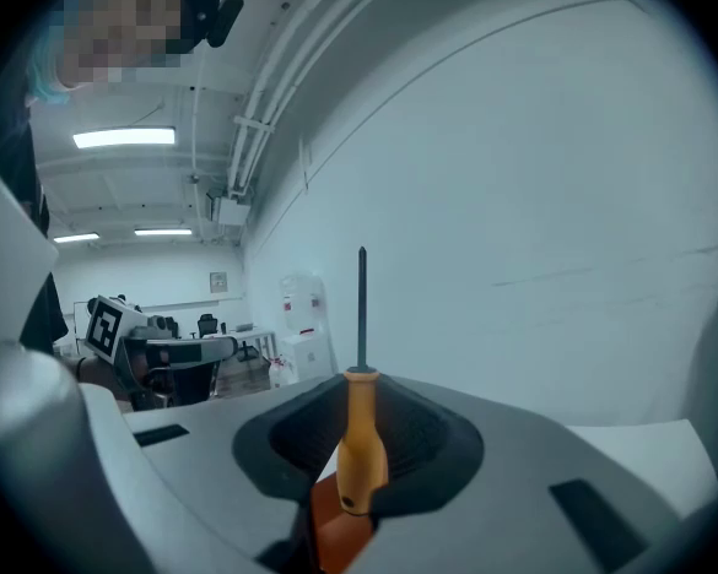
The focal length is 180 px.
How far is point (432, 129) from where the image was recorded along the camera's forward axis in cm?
63.2

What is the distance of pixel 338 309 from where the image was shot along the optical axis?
1262 mm

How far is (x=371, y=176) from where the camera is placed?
0.939 metres

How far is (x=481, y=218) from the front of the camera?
555 millimetres

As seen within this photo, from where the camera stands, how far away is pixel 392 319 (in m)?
0.906

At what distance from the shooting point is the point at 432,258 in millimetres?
719

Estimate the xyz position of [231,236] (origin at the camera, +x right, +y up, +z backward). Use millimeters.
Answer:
(-3337, 1315, -4209)

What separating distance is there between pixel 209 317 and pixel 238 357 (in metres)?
1.197

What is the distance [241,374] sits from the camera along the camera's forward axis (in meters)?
2.804

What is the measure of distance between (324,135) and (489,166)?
1392 mm

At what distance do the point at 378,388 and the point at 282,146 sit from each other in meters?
2.983

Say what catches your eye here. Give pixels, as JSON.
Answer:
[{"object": "screwdriver", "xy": [361, 440]}]

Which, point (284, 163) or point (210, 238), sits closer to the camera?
point (284, 163)

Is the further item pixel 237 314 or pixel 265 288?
pixel 237 314

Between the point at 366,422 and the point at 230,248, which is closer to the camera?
the point at 366,422

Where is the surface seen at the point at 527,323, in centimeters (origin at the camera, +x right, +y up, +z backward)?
(53.9, -11.9, -46.4)

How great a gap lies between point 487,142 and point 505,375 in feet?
2.779

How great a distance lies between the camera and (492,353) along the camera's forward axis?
1.806 feet
